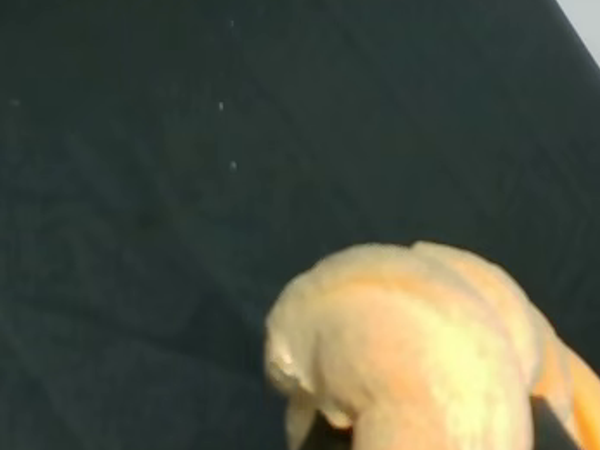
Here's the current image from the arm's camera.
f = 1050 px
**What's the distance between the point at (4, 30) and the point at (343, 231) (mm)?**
About 178 mm.

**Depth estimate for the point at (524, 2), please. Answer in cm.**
I'd estimate 72.8 cm.

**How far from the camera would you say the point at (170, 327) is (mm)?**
423 mm or so.

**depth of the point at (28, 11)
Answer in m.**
Roughly 0.440 m.

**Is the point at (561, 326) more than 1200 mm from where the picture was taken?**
No.

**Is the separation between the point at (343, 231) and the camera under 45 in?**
Yes.

